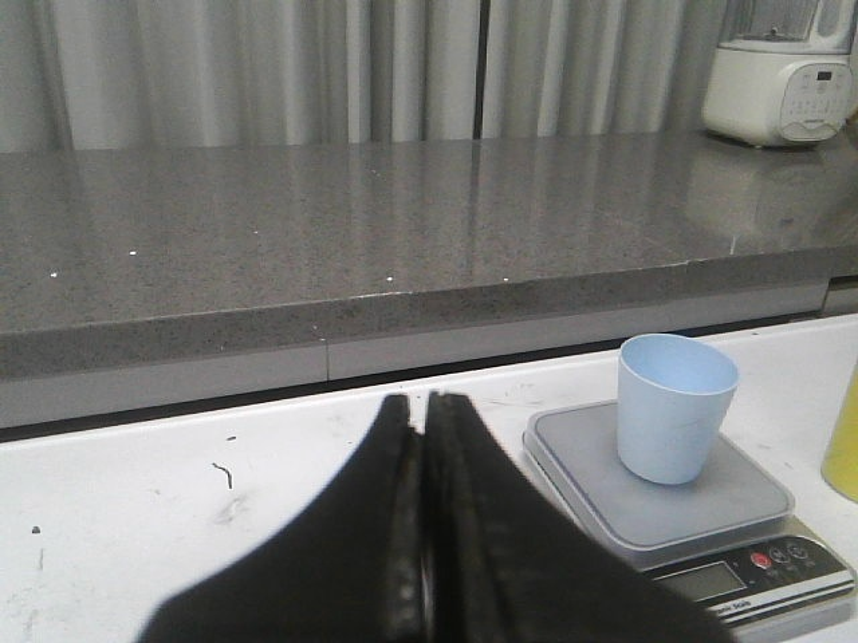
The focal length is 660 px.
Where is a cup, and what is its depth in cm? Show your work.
Pixel: (665, 427)
Edge pixels: (675, 484), (679, 335)
Apparent size = √((679 - 675)² + (484 - 335)²) = 149 px
Physical size ≈ 10.2 cm
Distance = focal length · physical size / apparent size = 660 · 10.2 / 149 = 45.2 cm
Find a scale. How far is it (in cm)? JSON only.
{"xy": [719, 536], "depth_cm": 42.1}
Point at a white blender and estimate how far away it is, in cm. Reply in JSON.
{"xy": [779, 90], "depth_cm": 112.4}
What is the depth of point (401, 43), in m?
1.129
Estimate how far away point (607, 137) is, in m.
1.277
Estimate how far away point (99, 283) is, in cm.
59.1
